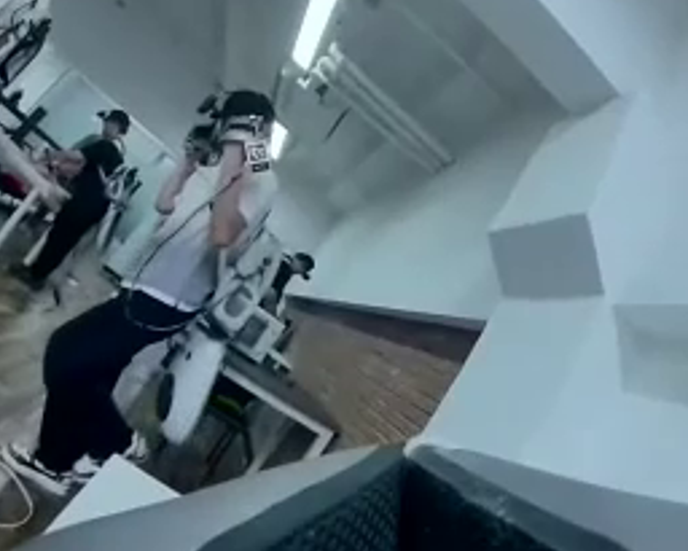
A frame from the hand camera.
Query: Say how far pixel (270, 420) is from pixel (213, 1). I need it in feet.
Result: Somewhere around 15.5 ft.
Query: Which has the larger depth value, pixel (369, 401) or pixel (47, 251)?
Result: Farther: pixel (47, 251)
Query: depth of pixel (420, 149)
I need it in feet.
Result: Its depth is about 10.8 ft.
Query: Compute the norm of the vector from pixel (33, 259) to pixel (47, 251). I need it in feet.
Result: 0.7 ft or so.
